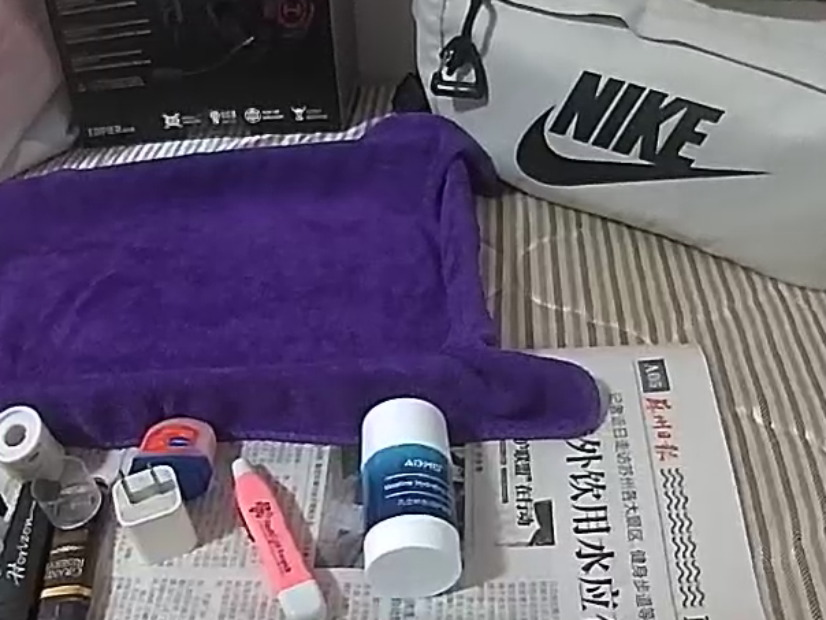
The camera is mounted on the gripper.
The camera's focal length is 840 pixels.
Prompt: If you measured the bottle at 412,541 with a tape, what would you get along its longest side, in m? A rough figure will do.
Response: Approx. 0.08 m

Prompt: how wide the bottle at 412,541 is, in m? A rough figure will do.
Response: Approx. 0.03 m

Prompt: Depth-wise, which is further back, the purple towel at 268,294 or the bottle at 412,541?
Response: The purple towel

